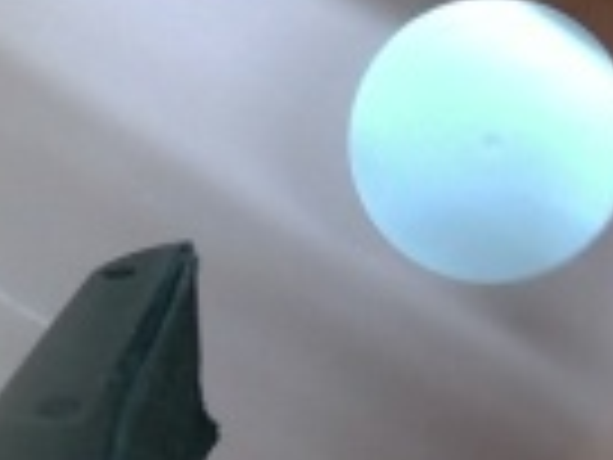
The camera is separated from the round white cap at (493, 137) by 5.4 inches.
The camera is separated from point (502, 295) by 7.7 inches.
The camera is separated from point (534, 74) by 5.3 inches.
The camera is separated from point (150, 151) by 7.8 inches.
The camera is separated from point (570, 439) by 7.7 inches.
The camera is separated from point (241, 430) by 8.1 inches.
